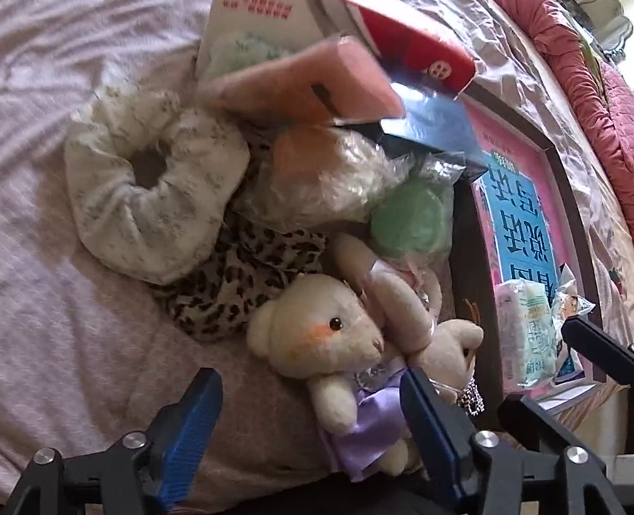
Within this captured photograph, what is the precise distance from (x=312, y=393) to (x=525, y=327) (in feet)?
0.518

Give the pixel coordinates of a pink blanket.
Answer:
(631, 161)

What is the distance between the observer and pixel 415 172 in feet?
0.504

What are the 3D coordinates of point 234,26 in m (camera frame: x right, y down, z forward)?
(-0.045, -0.131, 0.150)

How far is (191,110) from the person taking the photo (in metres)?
0.141

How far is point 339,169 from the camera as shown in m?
0.127

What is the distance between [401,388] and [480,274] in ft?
0.363

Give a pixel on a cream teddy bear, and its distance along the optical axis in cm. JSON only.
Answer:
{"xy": [317, 335], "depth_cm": 12.4}

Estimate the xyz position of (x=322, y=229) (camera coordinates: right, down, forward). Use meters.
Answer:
(0.002, -0.013, 0.151)

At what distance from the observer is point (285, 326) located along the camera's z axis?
0.411 ft

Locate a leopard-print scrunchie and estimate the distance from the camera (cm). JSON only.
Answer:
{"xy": [241, 281], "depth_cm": 13.4}

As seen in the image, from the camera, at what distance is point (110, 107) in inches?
5.06

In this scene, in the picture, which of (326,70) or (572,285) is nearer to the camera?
(326,70)

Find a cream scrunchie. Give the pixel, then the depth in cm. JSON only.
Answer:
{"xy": [154, 190], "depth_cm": 12.3}

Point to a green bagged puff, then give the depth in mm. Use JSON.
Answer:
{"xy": [412, 219], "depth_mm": 155}

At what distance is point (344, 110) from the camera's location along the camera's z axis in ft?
0.386

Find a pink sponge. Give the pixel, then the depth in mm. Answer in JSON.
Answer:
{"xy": [307, 81], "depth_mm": 104}

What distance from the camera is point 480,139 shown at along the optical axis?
0.286 metres

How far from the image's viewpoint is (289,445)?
13.4cm

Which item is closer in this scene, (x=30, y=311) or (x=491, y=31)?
(x=30, y=311)

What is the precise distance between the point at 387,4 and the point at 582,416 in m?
0.484

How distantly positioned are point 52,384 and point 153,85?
0.173m

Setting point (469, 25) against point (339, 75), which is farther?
point (469, 25)
